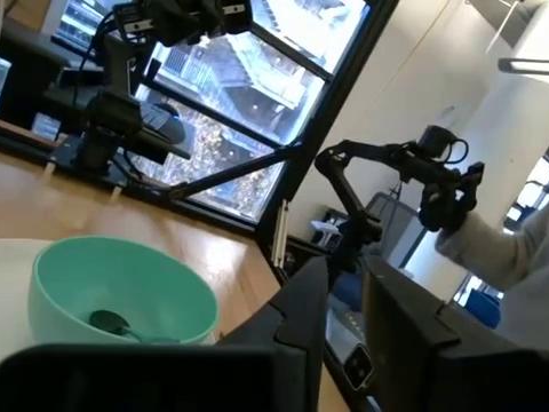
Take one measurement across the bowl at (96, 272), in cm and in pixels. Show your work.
Real span ≈ 14.5 cm
Edge pixels: (29, 290), (212, 290)
Span in the image = 212 − 29 = 183 px
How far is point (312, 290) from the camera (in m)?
0.081
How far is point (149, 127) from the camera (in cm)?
99.1
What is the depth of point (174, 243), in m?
0.607
